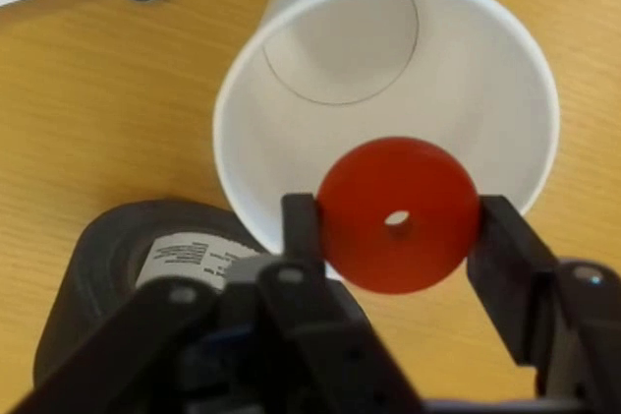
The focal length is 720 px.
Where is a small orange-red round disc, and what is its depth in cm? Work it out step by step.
Pixel: (401, 210)
Endpoints: (393, 138), (406, 292)
Size in the image = sqrt((406 - 393)**2 + (292 - 138)**2) = 155 px
Physical size ~ 3.6 cm
Distance = focal length * physical size / size in the image = 720 * 3.6 / 155 = 16.7 cm
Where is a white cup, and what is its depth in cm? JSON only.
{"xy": [387, 53], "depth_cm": 28.4}
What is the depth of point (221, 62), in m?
0.291
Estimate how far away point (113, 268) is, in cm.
24.9
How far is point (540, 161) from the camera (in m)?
0.210
